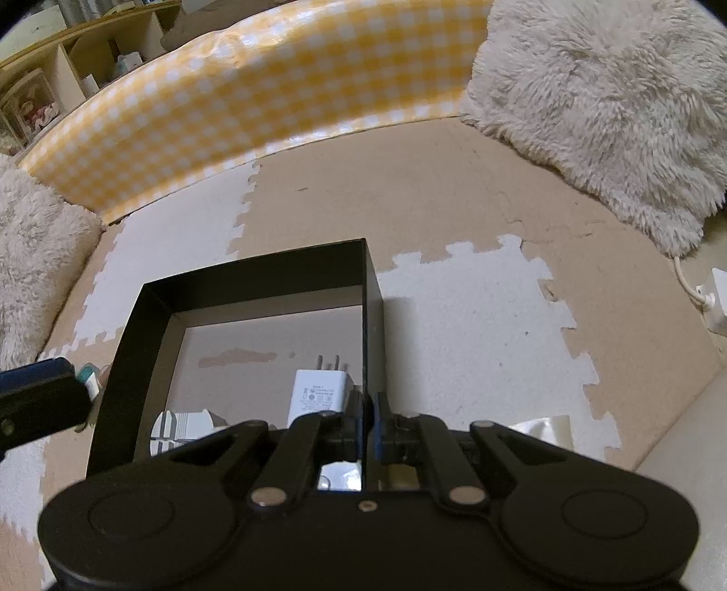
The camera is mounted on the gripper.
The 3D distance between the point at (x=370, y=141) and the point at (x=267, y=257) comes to 0.294 meters.
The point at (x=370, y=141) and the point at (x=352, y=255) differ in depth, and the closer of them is the point at (x=352, y=255).
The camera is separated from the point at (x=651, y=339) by 0.196 meters.
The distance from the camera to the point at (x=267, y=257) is 0.223 meters.
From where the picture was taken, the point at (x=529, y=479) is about 0.057 meters away.
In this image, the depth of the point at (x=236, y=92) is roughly 0.360 meters.
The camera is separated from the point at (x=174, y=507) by 0.045 meters.
